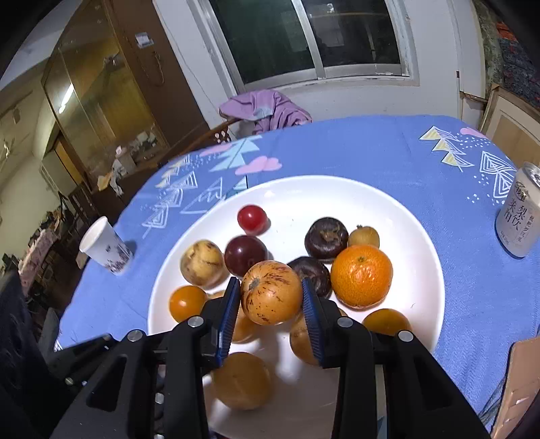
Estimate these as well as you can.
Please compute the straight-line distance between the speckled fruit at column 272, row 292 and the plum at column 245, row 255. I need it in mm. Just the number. 77
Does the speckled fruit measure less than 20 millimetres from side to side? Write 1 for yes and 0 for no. 0
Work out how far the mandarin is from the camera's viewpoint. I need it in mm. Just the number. 125
